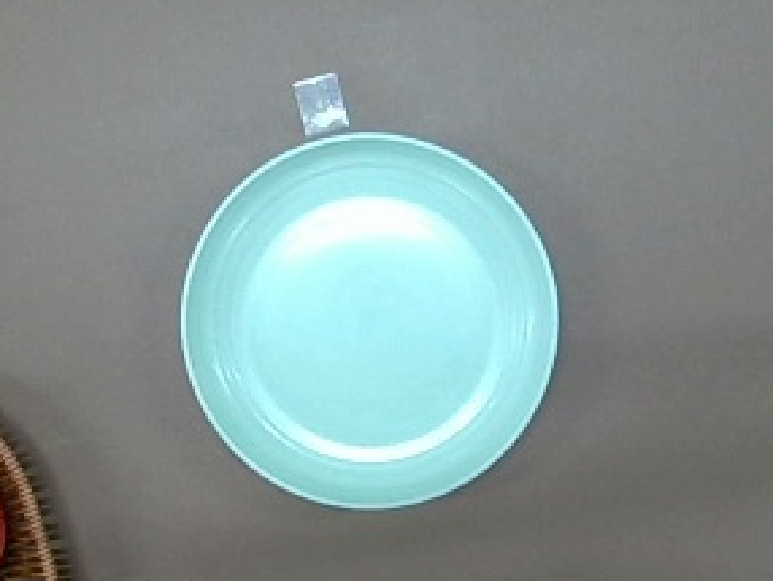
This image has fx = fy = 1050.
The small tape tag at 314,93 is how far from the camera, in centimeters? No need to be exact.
56 centimeters
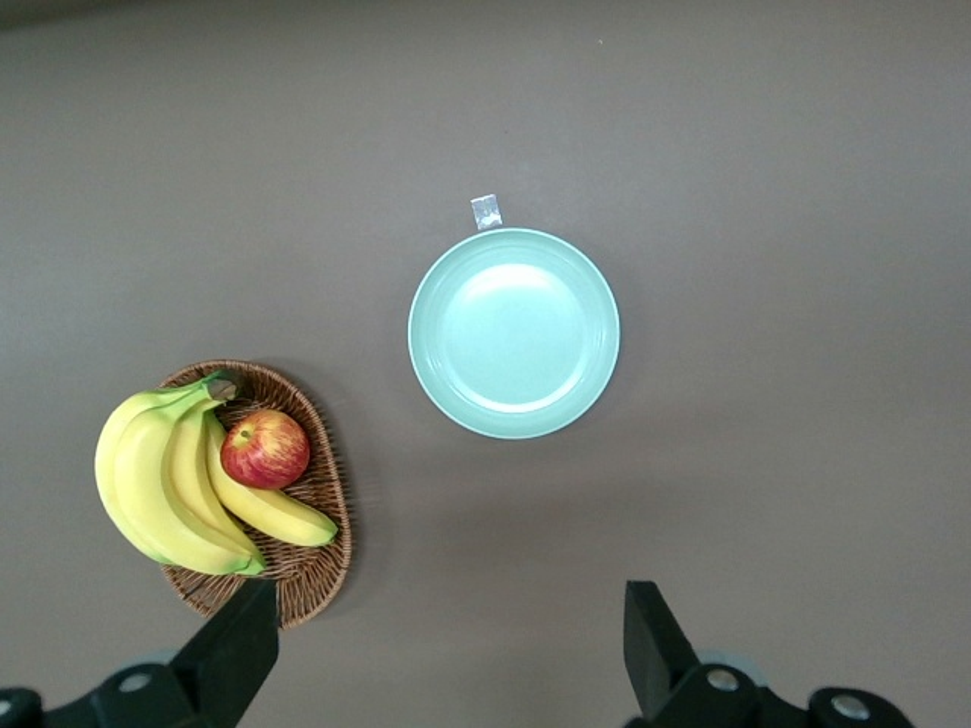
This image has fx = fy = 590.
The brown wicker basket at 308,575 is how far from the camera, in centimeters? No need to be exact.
60 centimeters
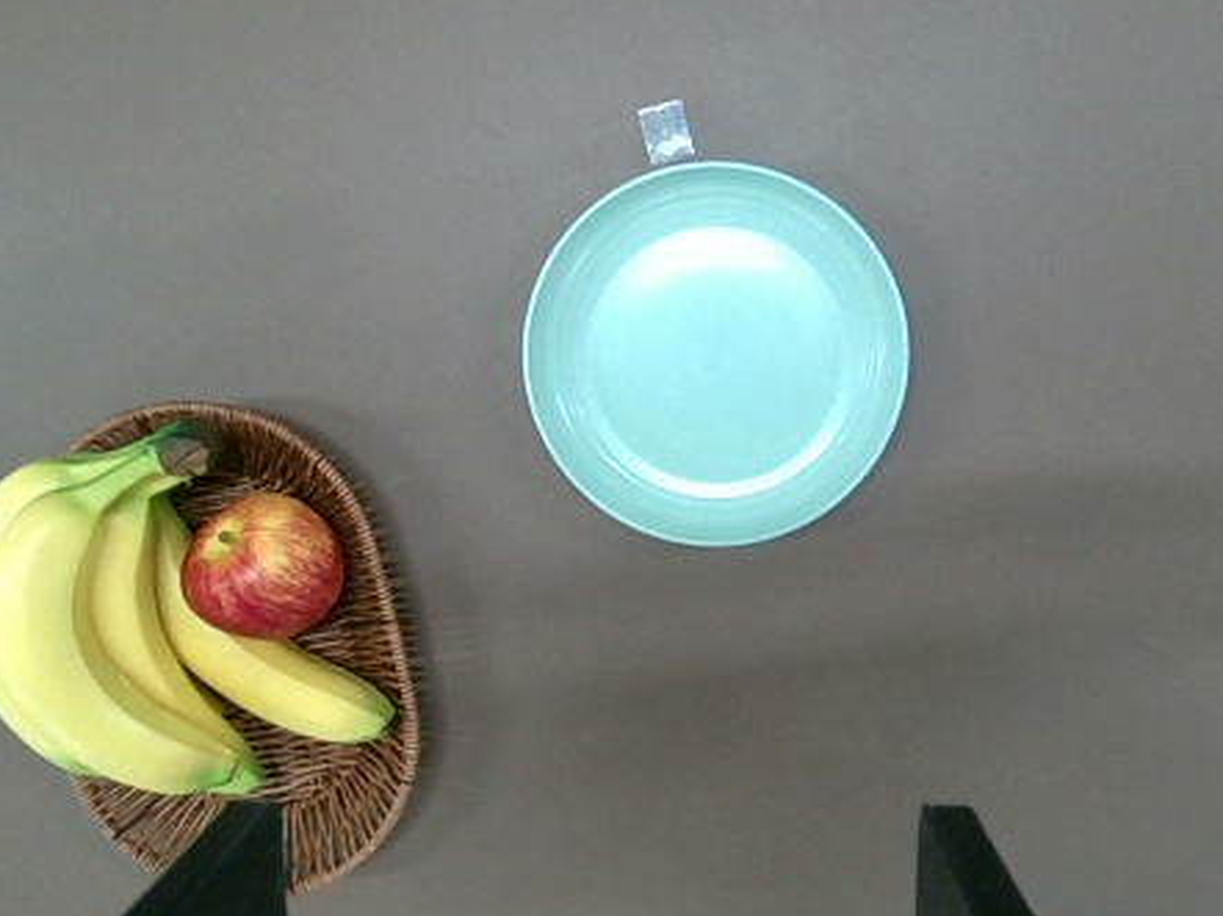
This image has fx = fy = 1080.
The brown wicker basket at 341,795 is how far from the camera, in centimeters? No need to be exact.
60 centimeters
